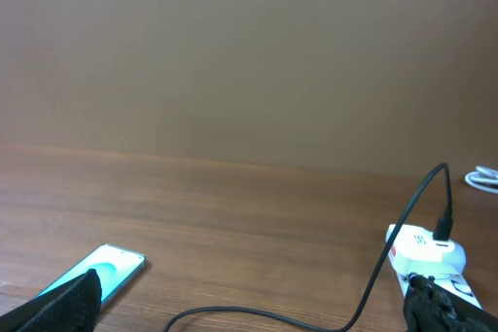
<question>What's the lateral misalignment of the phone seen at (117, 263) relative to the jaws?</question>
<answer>15.7 cm left, roughly.</answer>
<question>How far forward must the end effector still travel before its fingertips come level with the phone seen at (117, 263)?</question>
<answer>It's 21.1 cm.</answer>
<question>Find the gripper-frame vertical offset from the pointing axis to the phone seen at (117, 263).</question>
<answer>Move the gripper 17.0 cm down.</answer>
